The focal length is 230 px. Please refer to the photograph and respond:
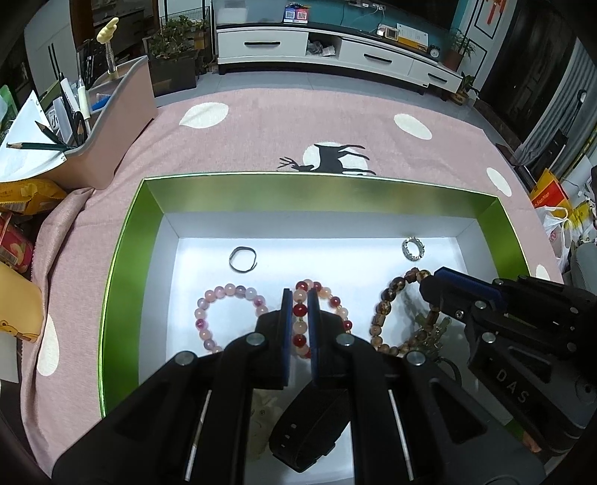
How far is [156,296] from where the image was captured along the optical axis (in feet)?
0.41

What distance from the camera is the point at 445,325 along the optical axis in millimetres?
144

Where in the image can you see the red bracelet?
(337, 302)

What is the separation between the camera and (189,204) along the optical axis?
0.438 ft

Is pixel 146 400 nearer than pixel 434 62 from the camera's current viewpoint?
Yes

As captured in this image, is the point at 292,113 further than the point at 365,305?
Yes

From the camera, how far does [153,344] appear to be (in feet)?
0.36

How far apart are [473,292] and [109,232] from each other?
290 mm

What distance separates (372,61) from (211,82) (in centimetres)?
114.9

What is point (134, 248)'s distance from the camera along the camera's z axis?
0.10m

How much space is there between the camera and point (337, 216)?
0.16 metres

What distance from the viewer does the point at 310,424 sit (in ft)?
0.26

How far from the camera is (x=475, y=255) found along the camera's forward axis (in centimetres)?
17.2

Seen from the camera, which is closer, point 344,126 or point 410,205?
point 410,205

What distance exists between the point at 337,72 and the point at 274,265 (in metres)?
1.75

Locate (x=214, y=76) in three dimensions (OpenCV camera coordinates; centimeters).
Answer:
(-58.7, -112.4, 124.2)

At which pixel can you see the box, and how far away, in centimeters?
(127,238), 9.6 centimeters

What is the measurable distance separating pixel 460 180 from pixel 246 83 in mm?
1415

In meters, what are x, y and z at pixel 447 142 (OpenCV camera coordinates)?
(0.255, -0.160, 0.307)
